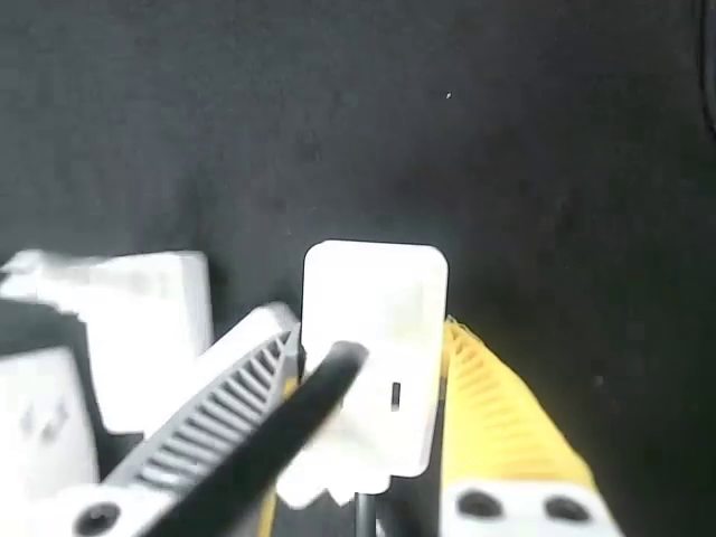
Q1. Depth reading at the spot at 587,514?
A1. Roughly 2.8 in.

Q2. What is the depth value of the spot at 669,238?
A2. Roughly 5.2 in.

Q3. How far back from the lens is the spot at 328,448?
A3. Roughly 4.9 in.

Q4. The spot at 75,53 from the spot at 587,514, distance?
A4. Roughly 6.8 in.

